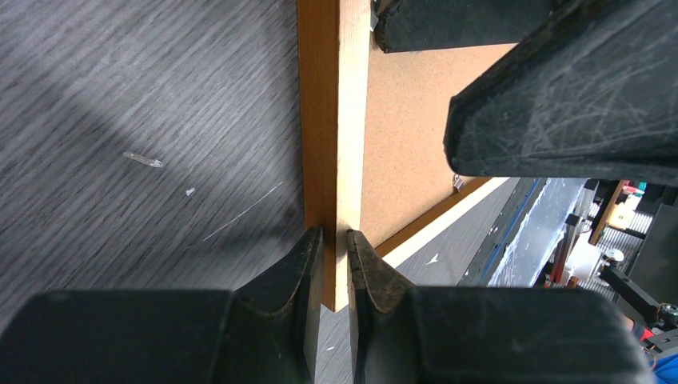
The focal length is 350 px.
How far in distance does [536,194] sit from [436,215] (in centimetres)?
33.9

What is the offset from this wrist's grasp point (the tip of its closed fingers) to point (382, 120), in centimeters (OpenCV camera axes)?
(2.2, -5.0, 0.3)

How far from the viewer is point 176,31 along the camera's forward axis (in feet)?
0.30

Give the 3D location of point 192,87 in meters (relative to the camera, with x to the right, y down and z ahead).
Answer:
(-0.042, -0.031, 0.099)

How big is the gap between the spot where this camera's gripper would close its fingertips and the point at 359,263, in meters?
0.05

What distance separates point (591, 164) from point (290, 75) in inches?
3.73

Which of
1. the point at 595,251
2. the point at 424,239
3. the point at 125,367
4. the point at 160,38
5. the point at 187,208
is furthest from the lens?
the point at 595,251

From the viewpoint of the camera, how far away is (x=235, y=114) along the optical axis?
4.39 inches

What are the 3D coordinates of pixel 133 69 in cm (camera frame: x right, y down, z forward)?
(-5.2, -3.2, 8.7)

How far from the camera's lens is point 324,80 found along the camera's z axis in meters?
0.12

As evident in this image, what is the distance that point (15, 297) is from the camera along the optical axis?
0.282 feet

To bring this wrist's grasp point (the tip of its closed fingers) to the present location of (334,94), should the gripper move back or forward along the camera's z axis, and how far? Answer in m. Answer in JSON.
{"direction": "back", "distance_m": 0.035}

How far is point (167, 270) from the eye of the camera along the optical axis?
0.374ft

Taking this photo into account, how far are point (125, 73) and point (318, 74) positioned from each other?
57 millimetres

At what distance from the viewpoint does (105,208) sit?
0.09 metres

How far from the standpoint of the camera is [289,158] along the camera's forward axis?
135mm

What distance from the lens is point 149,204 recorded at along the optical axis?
10.2 centimetres

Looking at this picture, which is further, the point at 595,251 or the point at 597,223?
the point at 597,223

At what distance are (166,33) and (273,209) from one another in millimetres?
71

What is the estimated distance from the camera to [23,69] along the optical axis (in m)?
0.07

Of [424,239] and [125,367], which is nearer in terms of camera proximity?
[125,367]

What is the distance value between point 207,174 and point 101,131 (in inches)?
1.27

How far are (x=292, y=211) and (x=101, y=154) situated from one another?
2.92 inches

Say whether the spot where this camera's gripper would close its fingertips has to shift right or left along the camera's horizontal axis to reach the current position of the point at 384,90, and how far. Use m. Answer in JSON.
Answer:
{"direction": "right", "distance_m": 0.022}

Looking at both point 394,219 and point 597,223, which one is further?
point 597,223

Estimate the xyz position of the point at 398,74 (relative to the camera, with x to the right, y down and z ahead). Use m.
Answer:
(0.026, -0.052, 0.151)

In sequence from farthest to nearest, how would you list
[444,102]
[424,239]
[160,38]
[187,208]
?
1. [424,239]
2. [444,102]
3. [187,208]
4. [160,38]
